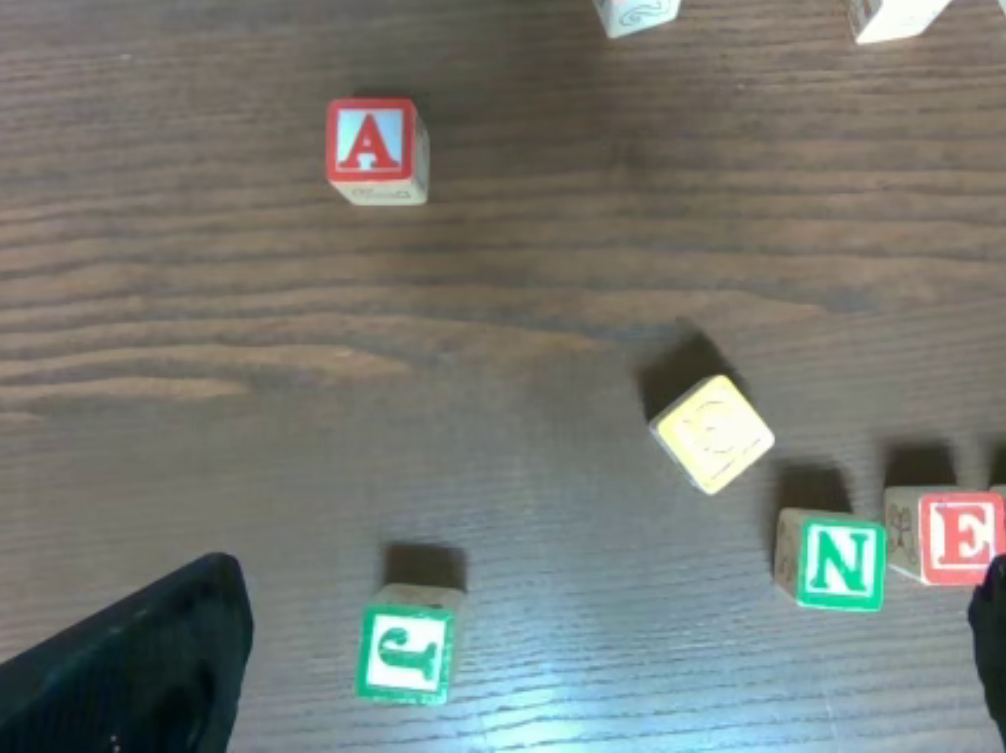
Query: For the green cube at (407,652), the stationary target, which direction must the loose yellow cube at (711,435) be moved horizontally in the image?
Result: left
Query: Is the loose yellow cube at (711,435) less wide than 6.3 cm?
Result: yes
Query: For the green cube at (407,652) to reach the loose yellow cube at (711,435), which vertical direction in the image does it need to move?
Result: up
